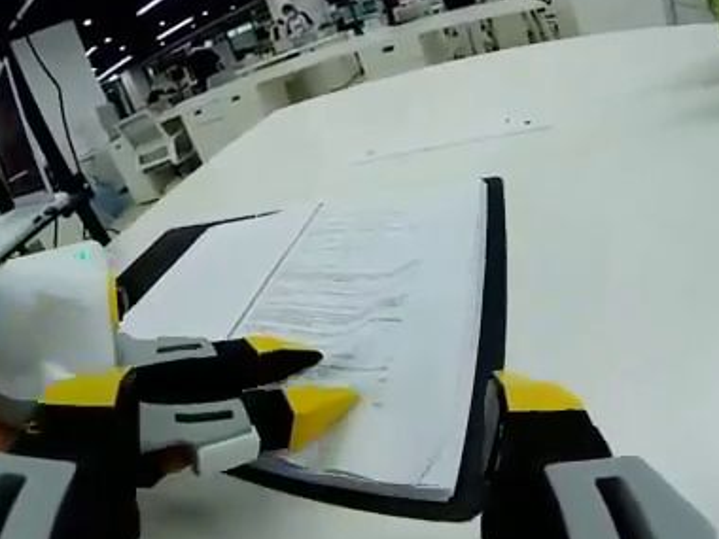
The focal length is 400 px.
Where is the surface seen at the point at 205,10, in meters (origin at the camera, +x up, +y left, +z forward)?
(3.879, 2.253, 4.757)

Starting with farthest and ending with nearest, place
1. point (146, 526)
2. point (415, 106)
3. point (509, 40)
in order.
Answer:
point (509, 40) → point (415, 106) → point (146, 526)

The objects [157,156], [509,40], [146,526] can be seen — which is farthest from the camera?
[509,40]

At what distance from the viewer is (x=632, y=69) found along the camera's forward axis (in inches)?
20.11

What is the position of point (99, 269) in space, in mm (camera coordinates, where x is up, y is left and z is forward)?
(-3, 102, 134)

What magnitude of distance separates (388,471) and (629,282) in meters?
0.186

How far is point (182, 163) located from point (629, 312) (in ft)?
11.399

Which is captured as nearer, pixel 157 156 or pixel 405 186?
pixel 405 186

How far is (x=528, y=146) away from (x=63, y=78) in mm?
5129

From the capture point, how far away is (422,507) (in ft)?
0.532

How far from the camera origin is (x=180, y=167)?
317.0 cm

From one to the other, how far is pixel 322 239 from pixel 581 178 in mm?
256

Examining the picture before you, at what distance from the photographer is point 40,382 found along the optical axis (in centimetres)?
10.8

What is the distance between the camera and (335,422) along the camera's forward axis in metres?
0.205

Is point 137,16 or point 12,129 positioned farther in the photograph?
point 137,16

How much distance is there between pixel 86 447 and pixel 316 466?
0.122 metres

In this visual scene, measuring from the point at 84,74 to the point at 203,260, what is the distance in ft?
16.676

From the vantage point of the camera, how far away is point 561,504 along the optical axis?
0.273 ft

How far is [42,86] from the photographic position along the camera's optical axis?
3.086 meters

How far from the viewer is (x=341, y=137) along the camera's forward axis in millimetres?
673

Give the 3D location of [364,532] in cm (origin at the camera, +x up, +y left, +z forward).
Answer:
(-12.6, -0.7, 16.0)

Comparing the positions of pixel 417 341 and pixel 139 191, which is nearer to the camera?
pixel 417 341

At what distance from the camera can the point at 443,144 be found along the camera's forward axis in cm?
49.6
